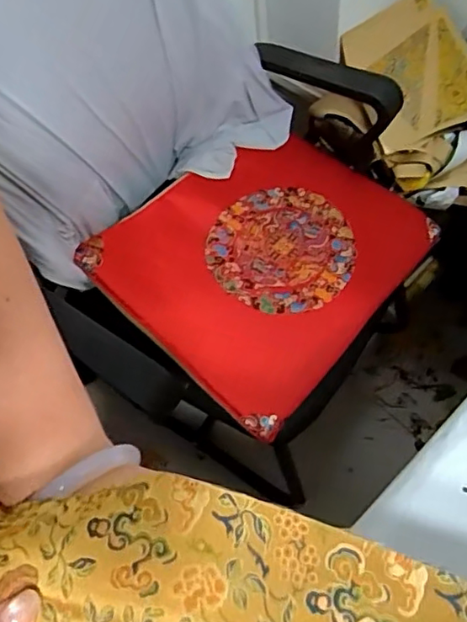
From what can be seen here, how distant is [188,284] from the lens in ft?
2.75

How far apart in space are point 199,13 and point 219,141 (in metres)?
0.22

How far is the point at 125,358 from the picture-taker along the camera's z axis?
67.7 cm

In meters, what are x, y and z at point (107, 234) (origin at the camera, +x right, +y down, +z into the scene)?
(-0.190, -0.117, 0.865)

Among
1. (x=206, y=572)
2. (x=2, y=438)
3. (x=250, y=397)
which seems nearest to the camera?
(x=206, y=572)

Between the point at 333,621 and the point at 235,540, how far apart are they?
0.159ft

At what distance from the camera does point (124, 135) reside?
83.6 centimetres

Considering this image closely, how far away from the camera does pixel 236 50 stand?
86.6 cm

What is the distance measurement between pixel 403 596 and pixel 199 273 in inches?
25.55

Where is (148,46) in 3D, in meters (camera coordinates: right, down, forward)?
(-0.119, -0.372, 0.787)

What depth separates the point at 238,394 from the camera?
76.1 centimetres

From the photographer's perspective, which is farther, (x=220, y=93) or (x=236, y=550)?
(x=220, y=93)

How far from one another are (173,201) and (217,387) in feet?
1.05

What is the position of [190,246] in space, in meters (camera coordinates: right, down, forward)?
(-0.065, -0.100, 0.872)

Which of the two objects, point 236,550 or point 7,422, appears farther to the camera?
point 7,422

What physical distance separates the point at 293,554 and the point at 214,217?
0.70 metres

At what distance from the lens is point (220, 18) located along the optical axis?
0.82 m

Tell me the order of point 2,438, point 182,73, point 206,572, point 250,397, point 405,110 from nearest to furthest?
point 206,572
point 2,438
point 250,397
point 182,73
point 405,110

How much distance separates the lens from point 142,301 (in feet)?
2.69

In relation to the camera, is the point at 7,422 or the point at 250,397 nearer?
the point at 7,422

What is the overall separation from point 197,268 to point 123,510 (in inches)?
24.37

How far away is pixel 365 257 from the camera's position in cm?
85.2

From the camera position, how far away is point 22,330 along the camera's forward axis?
33.1cm
